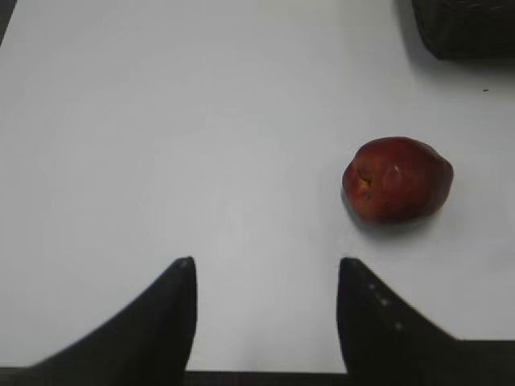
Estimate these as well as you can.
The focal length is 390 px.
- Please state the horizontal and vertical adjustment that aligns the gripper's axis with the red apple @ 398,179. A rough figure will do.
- right by 10cm; down by 3cm
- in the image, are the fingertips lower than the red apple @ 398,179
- yes
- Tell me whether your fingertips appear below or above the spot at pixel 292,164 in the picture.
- below
